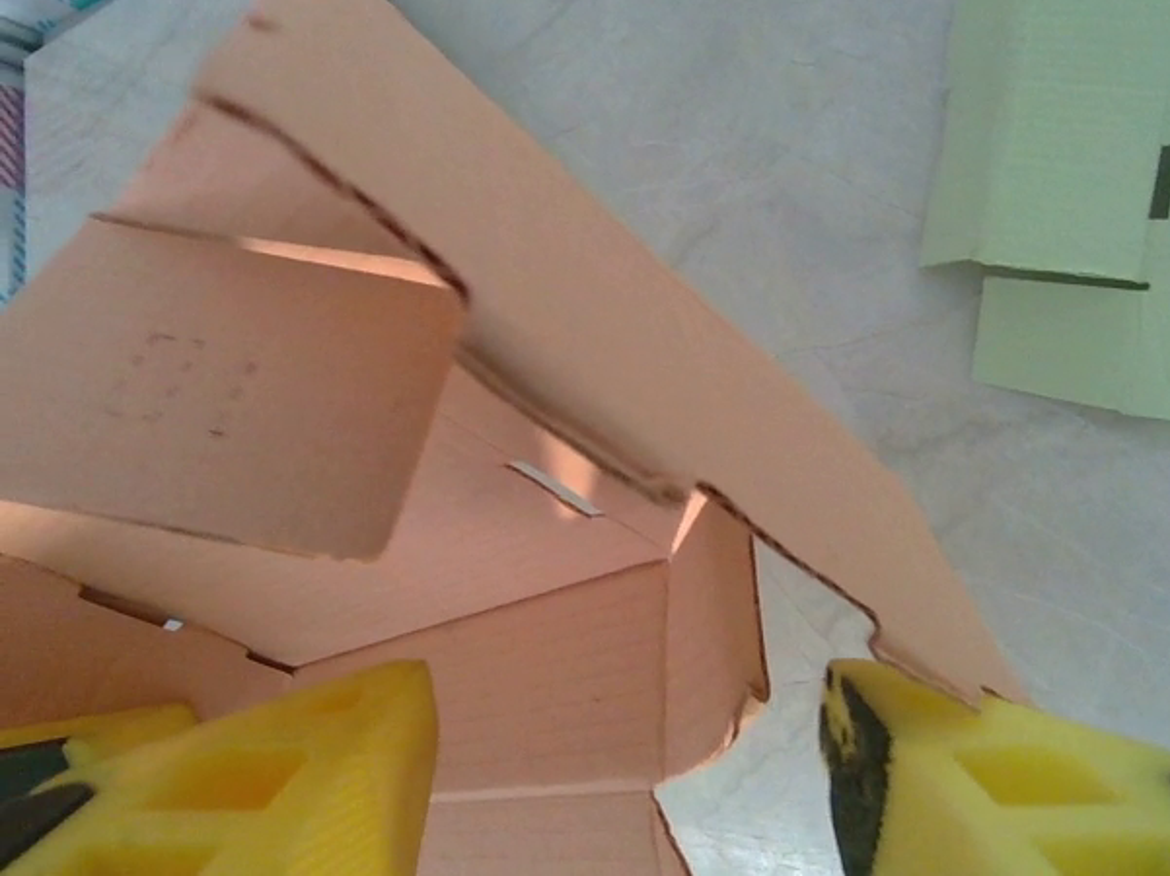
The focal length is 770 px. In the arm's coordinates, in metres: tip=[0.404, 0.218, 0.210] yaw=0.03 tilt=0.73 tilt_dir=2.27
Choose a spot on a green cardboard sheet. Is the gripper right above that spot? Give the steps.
Green cardboard sheet: at (1096, 49)
Spot straight below the gripper: (727, 647)
Offset right in the picture ≈ 0.064 m
Offset up in the picture ≈ 0.143 m
Picture right, in the arm's axes = (cos(yaw), sin(yaw)) = (cos(0.03), sin(0.03)) = (1.000, 0.030)
Picture up, in the arm's axes = (-sin(yaw), cos(yaw)) = (-0.030, 1.000)
Move = offset right × picture right + offset up × picture up = 0.064 × (1.000, 0.030) + 0.143 × (-0.030, 1.000) = (0.060, 0.145) m
Target = tip + move = (0.404, 0.218) + (0.060, 0.145) = (0.464, 0.363) m
Distance to move = √(0.060² + 0.145²) = 0.157 m
Lined up (within 0.02 m)? 0.157 ≥ 0.02, so no
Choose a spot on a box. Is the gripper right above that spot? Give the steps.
Box: at (386, 403)
Spot straight below the gripper: (727, 647)
Offset right in the picture ≈ -0.010 m
Offset up in the picture ≈ 0.034 m
Picture right, in the arm's axes = (cos(yaw), sin(yaw)) = (cos(0.03), sin(0.03)) = (1.000, 0.030)
Picture up, in the arm's axes = (-sin(yaw), cos(yaw)) = (-0.030, 1.000)
Move = offset right × picture right + offset up × picture up = -0.010 × (1.000, 0.030) + 0.034 × (-0.030, 1.000) = (-0.011, 0.034) m
Target = tip + move = (0.404, 0.218) + (-0.011, 0.034) = (0.393, 0.252) m
Distance to move = √((-0.011)² + 0.034²) = 0.036 m
Lined up (within 0.02 m)? 0.036 ≥ 0.02, so no
